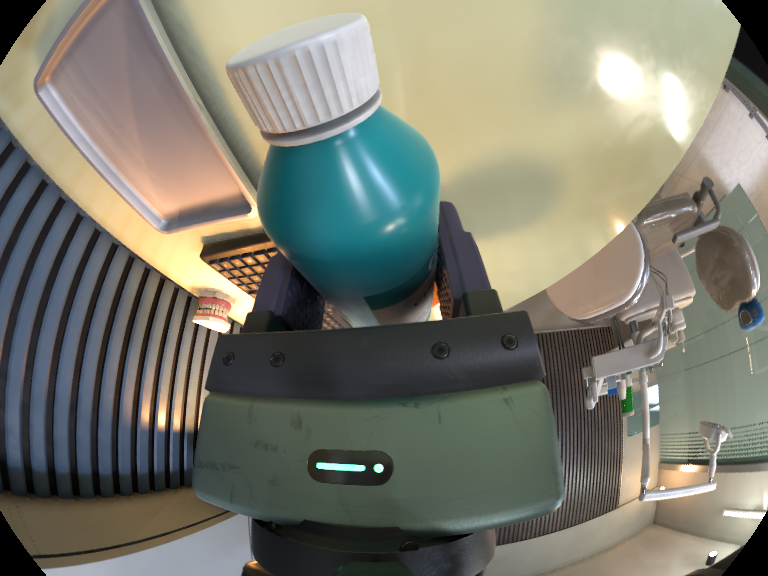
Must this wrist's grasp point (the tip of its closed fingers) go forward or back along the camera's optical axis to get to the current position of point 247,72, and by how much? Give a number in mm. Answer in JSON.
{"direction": "back", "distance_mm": 99}

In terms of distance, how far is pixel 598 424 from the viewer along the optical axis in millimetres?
1620

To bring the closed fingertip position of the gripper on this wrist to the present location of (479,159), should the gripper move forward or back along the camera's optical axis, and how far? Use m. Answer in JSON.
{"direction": "forward", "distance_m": 0.054}

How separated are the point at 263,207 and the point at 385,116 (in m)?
0.038

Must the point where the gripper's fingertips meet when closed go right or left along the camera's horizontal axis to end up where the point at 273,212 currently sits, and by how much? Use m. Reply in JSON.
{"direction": "left", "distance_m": 0.022}

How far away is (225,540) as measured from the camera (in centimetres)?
24.4

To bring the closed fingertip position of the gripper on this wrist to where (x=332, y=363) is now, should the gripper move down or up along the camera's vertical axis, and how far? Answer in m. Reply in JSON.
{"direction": "down", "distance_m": 0.042}

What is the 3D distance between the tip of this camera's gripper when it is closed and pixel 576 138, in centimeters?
17.9

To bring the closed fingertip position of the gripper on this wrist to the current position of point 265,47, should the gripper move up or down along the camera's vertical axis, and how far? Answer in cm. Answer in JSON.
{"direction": "up", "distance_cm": 1.9}

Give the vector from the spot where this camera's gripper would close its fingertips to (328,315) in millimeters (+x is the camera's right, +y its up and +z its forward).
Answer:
(-94, -72, 337)

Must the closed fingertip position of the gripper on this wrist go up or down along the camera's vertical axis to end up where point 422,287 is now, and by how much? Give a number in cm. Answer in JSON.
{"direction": "down", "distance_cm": 2.3}

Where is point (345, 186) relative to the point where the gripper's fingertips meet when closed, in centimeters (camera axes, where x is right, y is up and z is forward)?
(-0.3, -0.2, -7.6)

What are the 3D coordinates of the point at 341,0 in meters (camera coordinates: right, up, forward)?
(-0.022, 0.150, 0.080)

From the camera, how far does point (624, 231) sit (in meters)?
0.462

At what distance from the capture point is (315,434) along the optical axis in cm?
5.3

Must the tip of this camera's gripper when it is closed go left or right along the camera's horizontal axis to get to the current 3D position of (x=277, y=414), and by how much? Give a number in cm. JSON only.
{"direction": "left", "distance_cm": 2.1}

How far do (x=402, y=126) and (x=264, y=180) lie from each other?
0.038 m

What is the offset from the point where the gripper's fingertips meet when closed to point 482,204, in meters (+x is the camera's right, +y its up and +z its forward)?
(0.097, 0.054, 0.100)

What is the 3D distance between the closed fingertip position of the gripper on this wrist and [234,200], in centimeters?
17.8

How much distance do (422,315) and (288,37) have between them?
127 millimetres
